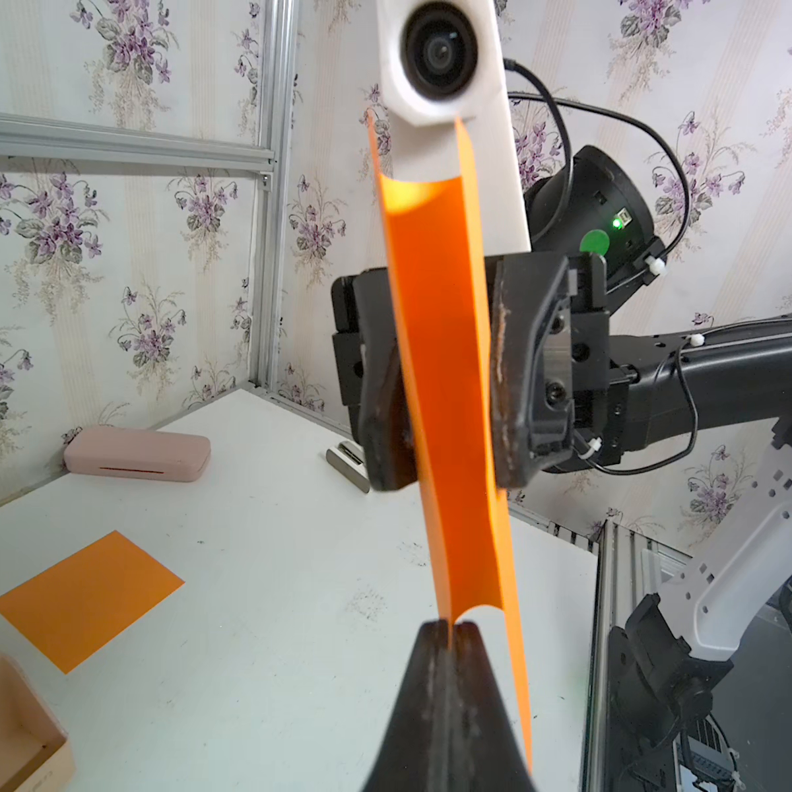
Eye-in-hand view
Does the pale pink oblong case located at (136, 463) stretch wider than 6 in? No.
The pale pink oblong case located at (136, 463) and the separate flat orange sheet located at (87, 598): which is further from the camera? The pale pink oblong case is farther.
